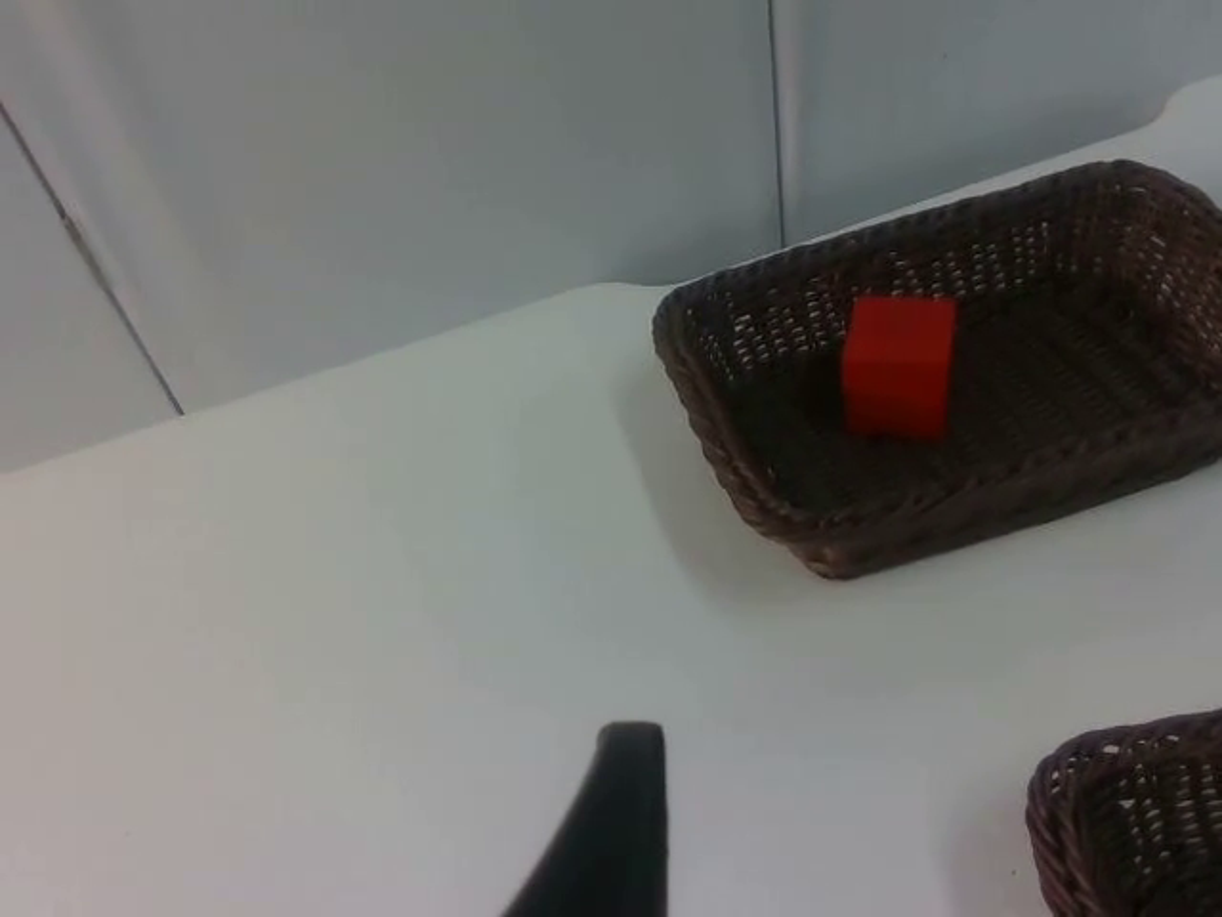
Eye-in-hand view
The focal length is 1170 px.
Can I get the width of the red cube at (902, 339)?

4.9 centimetres

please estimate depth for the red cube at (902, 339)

56.2 centimetres

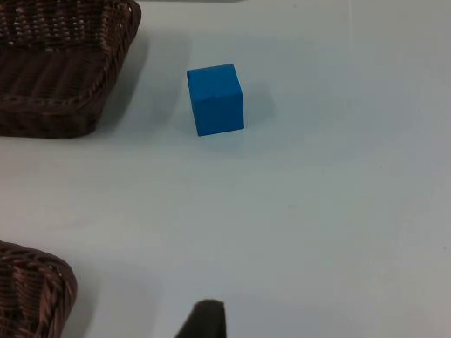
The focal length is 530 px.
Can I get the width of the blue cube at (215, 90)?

4.9 centimetres

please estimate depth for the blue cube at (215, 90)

51.8 centimetres

